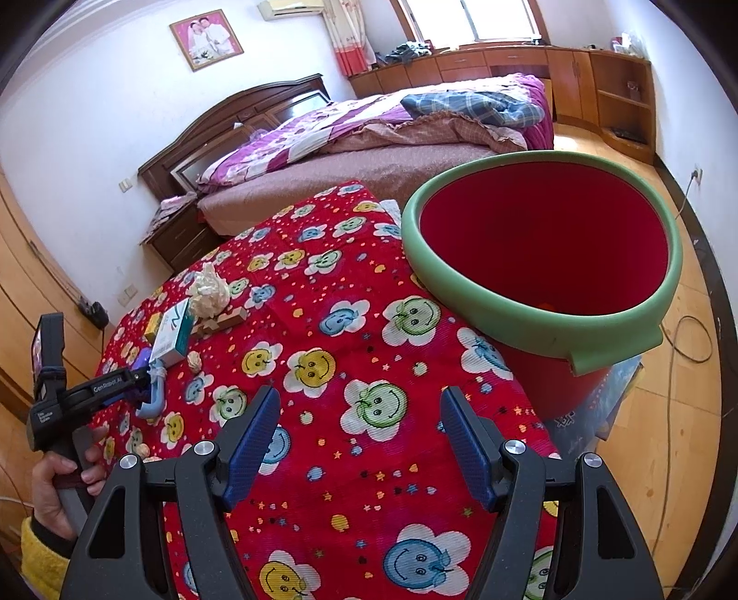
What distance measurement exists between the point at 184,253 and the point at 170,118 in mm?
1178

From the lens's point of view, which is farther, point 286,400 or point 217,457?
point 286,400

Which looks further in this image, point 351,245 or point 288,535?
point 351,245

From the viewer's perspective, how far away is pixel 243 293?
0.290m

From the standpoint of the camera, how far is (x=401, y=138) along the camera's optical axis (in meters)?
0.715

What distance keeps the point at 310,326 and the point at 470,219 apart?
211 millimetres

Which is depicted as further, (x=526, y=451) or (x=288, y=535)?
(x=288, y=535)

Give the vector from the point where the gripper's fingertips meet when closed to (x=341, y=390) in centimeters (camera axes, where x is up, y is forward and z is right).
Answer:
(-0.7, 3.5, -1.4)

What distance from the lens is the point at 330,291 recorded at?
23.1cm

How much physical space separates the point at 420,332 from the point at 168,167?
235.6 centimetres

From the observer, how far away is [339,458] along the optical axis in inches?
5.37

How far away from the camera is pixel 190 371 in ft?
0.782

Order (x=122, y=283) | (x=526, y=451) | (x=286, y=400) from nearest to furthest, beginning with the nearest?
(x=526, y=451) < (x=286, y=400) < (x=122, y=283)

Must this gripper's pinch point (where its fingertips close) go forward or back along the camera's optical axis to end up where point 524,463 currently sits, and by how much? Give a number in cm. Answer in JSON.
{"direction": "back", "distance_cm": 6.6}

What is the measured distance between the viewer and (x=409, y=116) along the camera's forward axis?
28.99 inches

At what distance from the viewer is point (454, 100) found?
0.570 m

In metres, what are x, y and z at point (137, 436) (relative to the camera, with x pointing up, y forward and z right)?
(-0.123, 0.203, -0.230)

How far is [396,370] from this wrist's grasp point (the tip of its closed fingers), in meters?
0.036

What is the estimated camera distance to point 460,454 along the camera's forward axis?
0.088 meters

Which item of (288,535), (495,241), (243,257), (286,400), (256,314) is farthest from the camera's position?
(243,257)

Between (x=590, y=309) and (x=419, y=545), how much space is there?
0.352 meters

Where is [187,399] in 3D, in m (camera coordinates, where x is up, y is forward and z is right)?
(-0.074, 0.211, -0.156)

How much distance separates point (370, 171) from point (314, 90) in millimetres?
2554

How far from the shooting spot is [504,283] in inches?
13.72

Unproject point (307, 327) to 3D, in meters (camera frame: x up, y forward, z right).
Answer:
(-0.009, 0.209, -0.041)

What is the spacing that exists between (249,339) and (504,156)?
1.054 feet

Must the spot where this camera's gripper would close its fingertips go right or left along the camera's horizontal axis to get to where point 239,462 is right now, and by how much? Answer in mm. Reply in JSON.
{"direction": "left", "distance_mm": 38}
